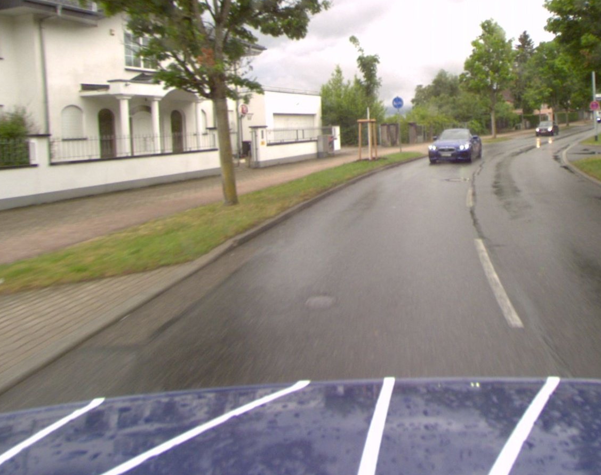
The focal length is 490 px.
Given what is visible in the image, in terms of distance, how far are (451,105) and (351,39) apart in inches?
1226

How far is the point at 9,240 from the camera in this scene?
10369mm

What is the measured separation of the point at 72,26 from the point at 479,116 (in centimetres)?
4051

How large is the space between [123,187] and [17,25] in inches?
307

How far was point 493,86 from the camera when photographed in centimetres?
3814

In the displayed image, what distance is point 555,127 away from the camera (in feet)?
142

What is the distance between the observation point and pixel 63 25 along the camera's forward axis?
18.4m

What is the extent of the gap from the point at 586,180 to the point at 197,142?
59.6 ft

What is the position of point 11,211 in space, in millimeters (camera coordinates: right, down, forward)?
(-6696, -794, 13221)

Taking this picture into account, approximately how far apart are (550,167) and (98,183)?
48.1ft

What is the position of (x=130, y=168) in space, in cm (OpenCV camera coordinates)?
(-492, -217, 1571)

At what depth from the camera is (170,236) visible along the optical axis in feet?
28.2

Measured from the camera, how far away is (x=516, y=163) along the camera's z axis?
60.4 ft

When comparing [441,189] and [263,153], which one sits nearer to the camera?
[441,189]

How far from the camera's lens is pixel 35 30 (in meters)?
17.6

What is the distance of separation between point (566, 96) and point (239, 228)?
74060mm

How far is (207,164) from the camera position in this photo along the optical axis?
18.3 metres

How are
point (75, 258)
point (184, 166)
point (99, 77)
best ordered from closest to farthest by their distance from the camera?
1. point (75, 258)
2. point (184, 166)
3. point (99, 77)

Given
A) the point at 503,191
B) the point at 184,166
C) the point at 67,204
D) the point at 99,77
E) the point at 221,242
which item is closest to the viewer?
the point at 221,242

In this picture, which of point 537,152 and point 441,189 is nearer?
point 441,189

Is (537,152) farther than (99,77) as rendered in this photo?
Yes

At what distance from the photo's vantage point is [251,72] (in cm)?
1088

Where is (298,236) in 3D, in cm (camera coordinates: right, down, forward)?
(4, -4, 804)
